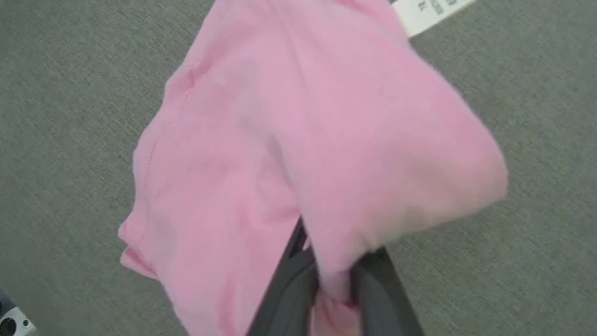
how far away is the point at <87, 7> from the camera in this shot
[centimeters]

Looking through the camera, the point at <87, 7> is about 23.3 cm away.

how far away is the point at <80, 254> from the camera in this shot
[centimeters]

Looking through the camera, the point at <80, 254> is about 22.3 cm away.

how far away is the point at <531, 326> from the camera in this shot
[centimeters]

Looking through the camera, the point at <531, 326> is about 17.8 cm away.

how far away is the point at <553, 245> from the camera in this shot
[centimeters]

Looking through the camera, the point at <553, 245> is about 18.2 cm away.

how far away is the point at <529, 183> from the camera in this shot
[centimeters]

Looking through the camera, the point at <529, 183> is about 18.9 cm away.

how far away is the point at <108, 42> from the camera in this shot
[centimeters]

Looking through the camera, the point at <108, 42> is about 22.7 cm away.

